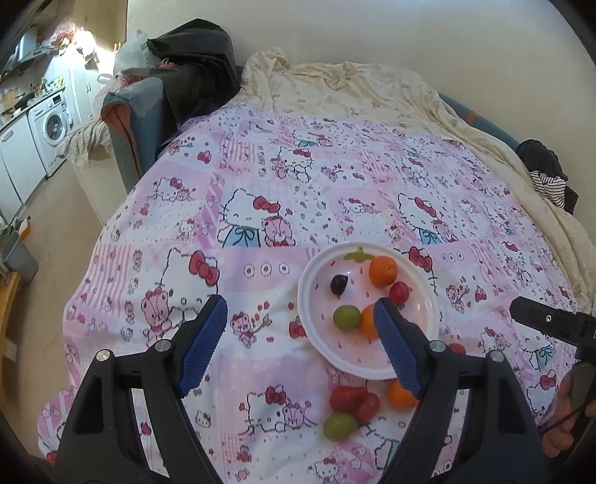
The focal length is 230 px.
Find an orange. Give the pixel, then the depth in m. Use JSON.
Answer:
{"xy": [367, 321], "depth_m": 0.244}

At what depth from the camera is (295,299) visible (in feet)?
0.894

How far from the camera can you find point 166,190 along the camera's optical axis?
0.319 metres

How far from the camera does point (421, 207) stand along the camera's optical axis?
16.74 inches

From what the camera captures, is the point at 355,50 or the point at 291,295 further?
the point at 355,50

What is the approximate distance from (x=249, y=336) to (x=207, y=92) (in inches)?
39.14

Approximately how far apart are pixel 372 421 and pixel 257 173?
432mm

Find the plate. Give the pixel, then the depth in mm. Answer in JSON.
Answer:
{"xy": [306, 283], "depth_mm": 278}

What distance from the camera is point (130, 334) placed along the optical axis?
0.191 m

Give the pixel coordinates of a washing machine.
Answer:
(52,127)

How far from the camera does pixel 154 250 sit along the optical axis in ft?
0.840

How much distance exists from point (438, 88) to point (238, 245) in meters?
1.623

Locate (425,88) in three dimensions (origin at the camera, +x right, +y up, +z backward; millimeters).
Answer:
(790, 948, -1048)

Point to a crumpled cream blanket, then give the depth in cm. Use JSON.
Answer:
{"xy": [354, 86], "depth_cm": 107.9}

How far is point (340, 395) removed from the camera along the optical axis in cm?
18.8

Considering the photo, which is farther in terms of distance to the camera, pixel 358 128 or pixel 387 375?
pixel 358 128

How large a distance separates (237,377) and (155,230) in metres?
0.218

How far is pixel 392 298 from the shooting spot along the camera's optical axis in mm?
288

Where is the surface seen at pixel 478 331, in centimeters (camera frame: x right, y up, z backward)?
(26.8, -14.0, -24.6)

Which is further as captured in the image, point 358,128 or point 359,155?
point 358,128

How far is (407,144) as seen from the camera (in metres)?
0.683
